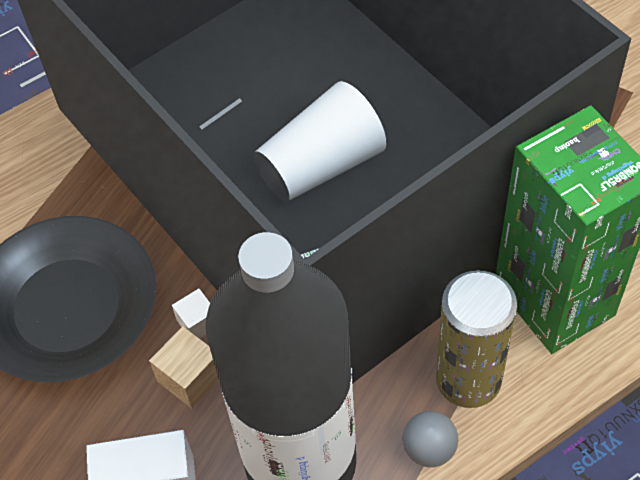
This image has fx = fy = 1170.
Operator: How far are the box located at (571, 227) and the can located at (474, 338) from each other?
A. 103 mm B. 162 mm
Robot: A
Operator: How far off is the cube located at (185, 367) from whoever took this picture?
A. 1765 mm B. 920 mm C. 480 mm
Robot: B
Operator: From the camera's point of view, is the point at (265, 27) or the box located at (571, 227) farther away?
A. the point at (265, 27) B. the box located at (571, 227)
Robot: A
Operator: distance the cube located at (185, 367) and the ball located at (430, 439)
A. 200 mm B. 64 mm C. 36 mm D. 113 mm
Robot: A
